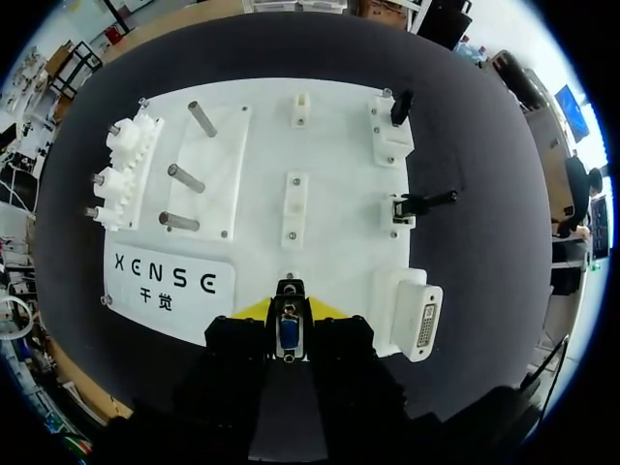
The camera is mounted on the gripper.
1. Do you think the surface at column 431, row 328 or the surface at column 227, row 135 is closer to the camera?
The surface at column 431, row 328.
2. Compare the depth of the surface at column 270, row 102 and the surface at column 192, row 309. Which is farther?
The surface at column 270, row 102.
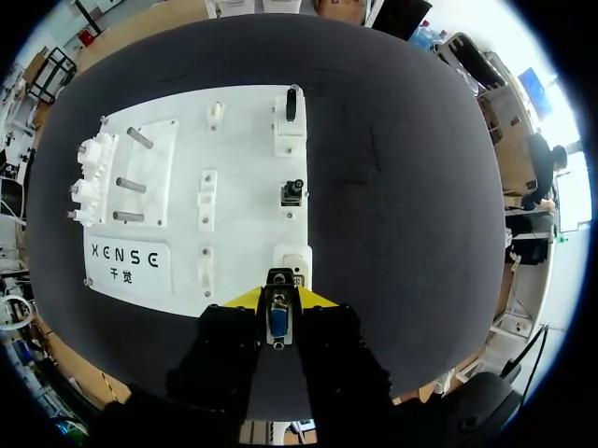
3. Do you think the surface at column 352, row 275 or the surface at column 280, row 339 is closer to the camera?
The surface at column 280, row 339.
